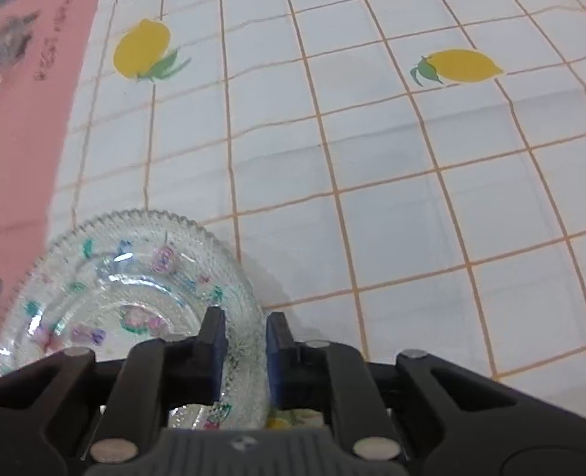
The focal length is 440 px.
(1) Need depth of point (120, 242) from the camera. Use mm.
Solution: About 177 mm
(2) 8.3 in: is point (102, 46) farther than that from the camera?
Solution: Yes
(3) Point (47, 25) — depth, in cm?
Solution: About 34.9 cm
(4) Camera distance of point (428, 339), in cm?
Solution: About 16.7 cm
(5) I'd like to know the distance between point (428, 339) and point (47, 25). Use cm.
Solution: About 41.7 cm
